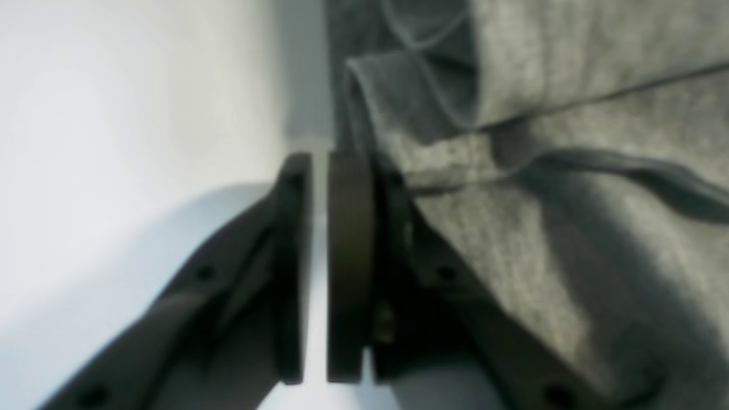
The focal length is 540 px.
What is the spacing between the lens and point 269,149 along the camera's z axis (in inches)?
5.27

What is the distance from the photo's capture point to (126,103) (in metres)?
0.137

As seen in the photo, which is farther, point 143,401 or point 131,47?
point 131,47

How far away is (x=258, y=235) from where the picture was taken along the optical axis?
3.75 inches

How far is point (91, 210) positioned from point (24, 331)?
0.043 m

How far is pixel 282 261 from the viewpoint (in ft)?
0.302

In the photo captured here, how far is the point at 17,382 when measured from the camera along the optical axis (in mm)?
148

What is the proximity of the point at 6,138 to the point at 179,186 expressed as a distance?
0.177 ft

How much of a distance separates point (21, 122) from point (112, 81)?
3.1cm

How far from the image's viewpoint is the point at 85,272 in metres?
0.142

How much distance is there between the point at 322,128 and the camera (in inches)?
5.23

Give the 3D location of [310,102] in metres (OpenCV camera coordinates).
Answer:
(-0.014, -0.025, 0.133)

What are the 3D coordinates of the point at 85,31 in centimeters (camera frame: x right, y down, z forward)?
(-7.3, -4.5, 13.7)

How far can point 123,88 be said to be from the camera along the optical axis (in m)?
0.137

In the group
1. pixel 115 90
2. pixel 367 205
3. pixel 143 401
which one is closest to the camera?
pixel 143 401

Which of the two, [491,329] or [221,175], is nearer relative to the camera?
[491,329]

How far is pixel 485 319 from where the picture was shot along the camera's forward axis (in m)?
0.077

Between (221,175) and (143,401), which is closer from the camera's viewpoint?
(143,401)

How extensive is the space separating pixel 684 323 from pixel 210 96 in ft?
0.403

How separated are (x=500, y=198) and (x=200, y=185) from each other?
7.4 centimetres

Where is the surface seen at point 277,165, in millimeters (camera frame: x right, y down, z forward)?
(-22, -10, 134)

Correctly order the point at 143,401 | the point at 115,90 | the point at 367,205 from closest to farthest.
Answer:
1. the point at 143,401
2. the point at 367,205
3. the point at 115,90

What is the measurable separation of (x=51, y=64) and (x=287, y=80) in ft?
0.213
